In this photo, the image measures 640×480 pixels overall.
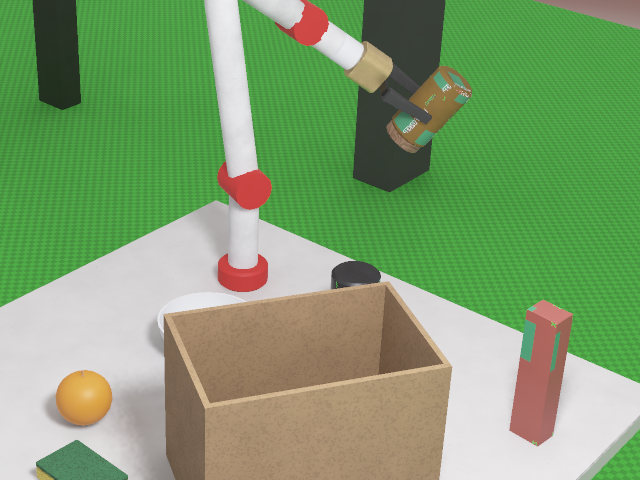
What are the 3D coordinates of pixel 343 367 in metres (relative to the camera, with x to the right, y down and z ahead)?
(0.031, 0.170, 1.697)

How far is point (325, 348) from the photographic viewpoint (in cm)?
167.1

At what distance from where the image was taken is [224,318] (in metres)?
1.595

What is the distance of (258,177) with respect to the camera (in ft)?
6.402

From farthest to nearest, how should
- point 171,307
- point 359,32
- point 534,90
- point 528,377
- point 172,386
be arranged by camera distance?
point 359,32, point 534,90, point 171,307, point 528,377, point 172,386

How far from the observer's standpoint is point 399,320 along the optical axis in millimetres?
1623

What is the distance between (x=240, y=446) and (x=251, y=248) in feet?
2.008

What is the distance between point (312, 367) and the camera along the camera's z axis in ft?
5.510

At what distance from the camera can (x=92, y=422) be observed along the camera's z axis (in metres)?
1.707

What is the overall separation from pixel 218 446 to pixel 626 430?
0.635 meters

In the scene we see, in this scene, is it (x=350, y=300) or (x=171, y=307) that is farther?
(x=171, y=307)

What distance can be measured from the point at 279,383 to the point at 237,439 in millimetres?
236

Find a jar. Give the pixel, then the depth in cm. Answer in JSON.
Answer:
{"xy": [435, 103], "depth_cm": 205.8}

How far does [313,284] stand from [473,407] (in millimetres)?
390

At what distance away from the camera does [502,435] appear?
5.727 ft

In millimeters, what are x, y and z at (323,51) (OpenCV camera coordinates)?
(6, -298, 2013)

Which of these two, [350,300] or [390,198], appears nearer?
[350,300]

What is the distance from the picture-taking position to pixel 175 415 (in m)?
1.579
